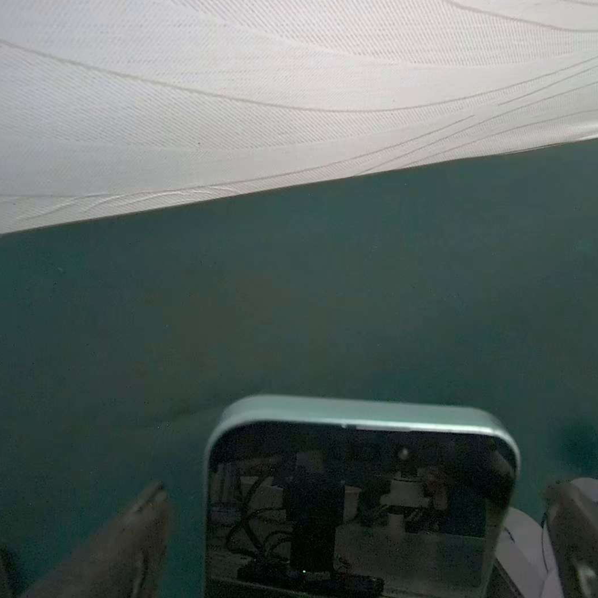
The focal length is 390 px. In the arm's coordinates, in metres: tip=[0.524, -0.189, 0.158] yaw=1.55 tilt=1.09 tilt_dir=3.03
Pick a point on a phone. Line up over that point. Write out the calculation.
Phone: at (352, 552)
Spot straight below the gripper: (352, 511)
Offset right in the picture ≈ 0.000 m
Offset up in the picture ≈ -0.008 m
Picture right, in the arm's axes = (cos(yaw), sin(yaw)) = (cos(1.55), sin(1.55)) = (0.021, 1.000)
Picture up, in the arm's axes = (-sin(yaw), cos(yaw)) = (-1.000, 0.021)
Move = offset right × picture right + offset up × picture up = 0.000 × (0.021, 1.000) + (-0.008) × (-1.000, 0.021) = (0.008, 0.000) m
Target = tip + move = (0.524, -0.189) + (0.008, 0.000) = (0.532, -0.189) m
Distance to move = √(0.008² + 0.000²) = 0.008 m
Already lined up (within 0.02 m)? 0.008 < 0.02, so yes
